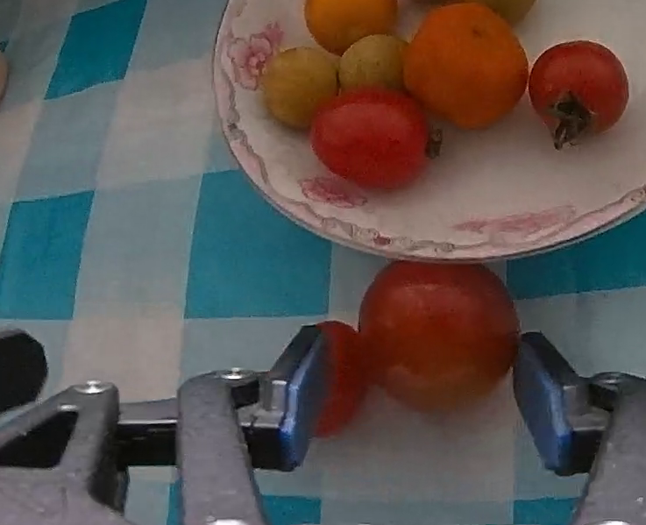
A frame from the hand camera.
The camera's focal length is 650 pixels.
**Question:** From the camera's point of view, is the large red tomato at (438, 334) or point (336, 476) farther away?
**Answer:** point (336, 476)

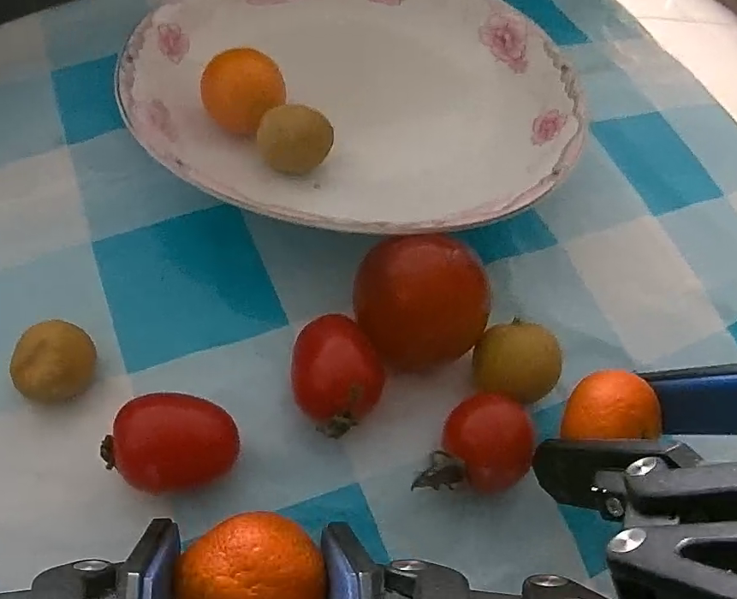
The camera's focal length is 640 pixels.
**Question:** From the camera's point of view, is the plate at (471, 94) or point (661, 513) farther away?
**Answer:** the plate at (471, 94)

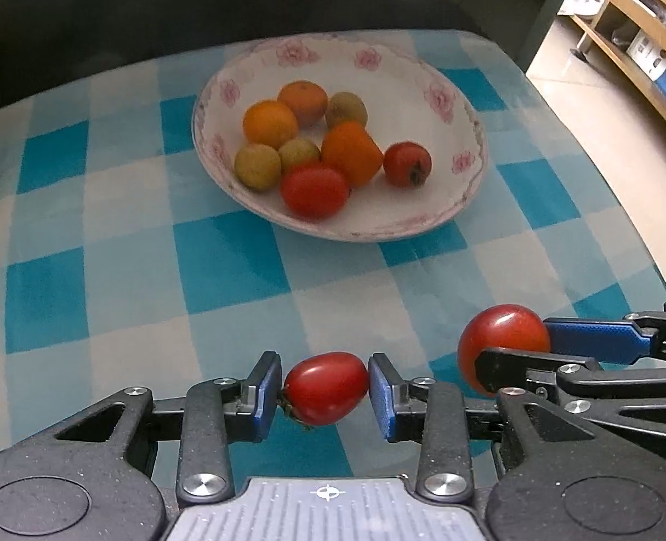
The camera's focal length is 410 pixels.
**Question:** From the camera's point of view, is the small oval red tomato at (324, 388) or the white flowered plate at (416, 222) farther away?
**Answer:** the white flowered plate

